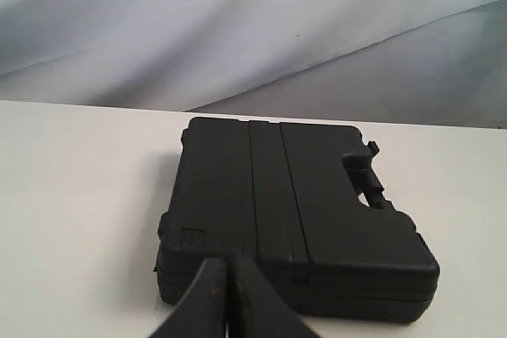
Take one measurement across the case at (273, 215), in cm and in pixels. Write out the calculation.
True span ~ 21.0 cm
Edges: (169, 207), (415, 228)
Apparent span = sqrt((415 - 169)**2 + (228 - 207)**2) = 247 px
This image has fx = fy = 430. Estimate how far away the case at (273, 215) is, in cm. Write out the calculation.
Depth = focal length * true span / apparent span = 430 * 21.0 / 247 = 36.6 cm
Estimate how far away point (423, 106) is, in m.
0.999
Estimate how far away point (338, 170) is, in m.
0.434
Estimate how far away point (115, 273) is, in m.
0.380
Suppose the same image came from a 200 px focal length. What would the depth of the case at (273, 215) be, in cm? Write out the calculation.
Depth = focal length * true span / apparent span = 200 * 21.0 / 247 = 17.0 cm
